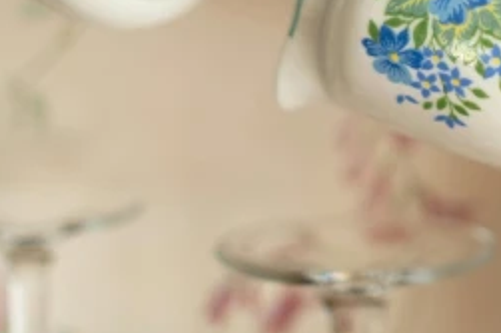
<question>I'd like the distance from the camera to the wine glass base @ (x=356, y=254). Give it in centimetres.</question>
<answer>58.8</answer>
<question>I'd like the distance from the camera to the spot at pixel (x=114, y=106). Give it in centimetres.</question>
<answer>64.4</answer>
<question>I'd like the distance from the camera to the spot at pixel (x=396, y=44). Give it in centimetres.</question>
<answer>49.8</answer>
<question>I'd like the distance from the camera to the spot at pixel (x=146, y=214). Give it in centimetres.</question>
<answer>64.5</answer>
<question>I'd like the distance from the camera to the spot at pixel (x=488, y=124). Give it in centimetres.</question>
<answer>50.0</answer>
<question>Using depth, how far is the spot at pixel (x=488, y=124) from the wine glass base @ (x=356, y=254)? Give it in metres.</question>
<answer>0.102</answer>
